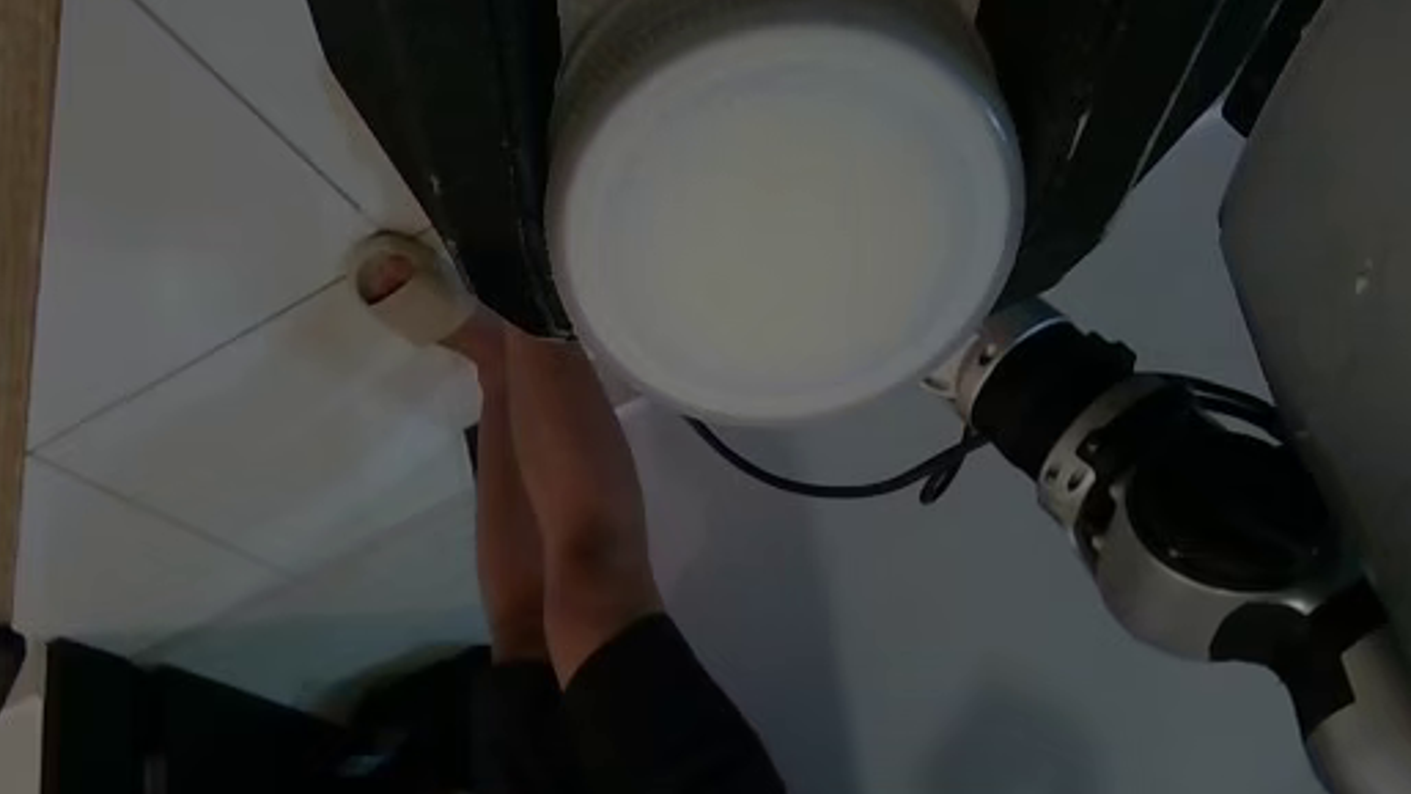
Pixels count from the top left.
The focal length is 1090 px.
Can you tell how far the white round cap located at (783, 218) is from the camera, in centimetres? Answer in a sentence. The estimated depth of the white round cap located at (783, 218) from the camera is 7.8 cm.
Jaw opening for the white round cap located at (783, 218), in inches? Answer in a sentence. The true width of the white round cap located at (783, 218) is 1.3 in.
